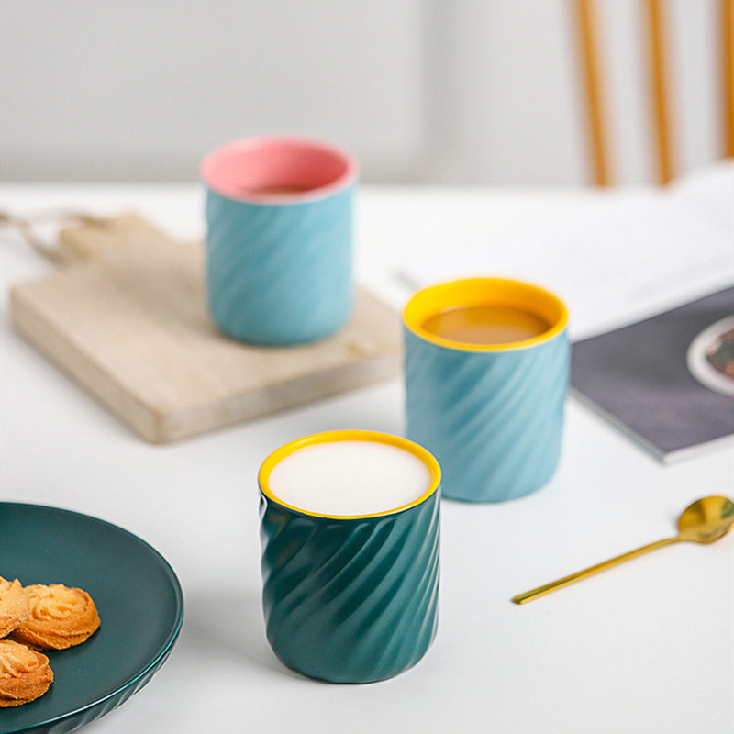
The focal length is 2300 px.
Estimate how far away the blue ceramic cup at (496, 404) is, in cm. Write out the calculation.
Endpoints: (485, 277), (485, 502)
True size ≈ 11.0 cm
Size in the image = 502 - 277 = 225 px
Distance = focal length × true size / size in the image = 2300 × 11.0 / 225 = 112.4 cm
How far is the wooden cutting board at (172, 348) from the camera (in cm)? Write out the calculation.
Endpoints: (19, 284), (354, 390)
True size ≈ 18.9 cm
Size in the image = √((354 - 19)² + (390 - 284)²) = 351 px
Distance = focal length × true size / size in the image = 2300 × 18.9 / 351 = 123.8 cm
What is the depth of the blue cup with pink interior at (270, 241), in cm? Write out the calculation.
Endpoints: (279, 137), (279, 345)
True size ≈ 11.1 cm
Size in the image = 345 - 137 = 208 px
Distance = focal length × true size / size in the image = 2300 × 11.1 / 208 = 122.7 cm
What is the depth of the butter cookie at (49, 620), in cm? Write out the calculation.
Endpoints: (17, 626), (99, 626)
True size ≈ 3.6 cm
Size in the image = 99 - 17 = 82 px
Distance = focal length × true size / size in the image = 2300 × 3.6 / 82 = 101.0 cm
